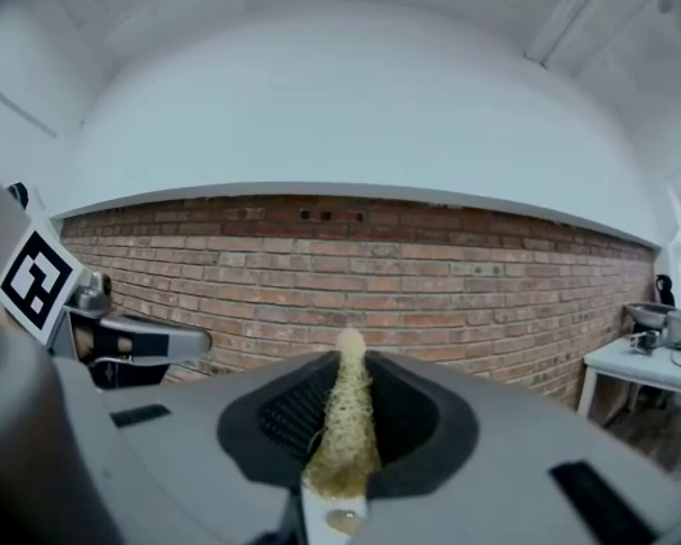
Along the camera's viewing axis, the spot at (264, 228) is 68 centimeters out.
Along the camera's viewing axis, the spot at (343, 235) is 67 centimeters out.
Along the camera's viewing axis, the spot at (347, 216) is 67 centimeters out.
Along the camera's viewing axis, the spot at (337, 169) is 54 centimeters out.
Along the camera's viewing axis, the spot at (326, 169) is 54 centimeters out.
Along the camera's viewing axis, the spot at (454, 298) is 64 centimeters out.
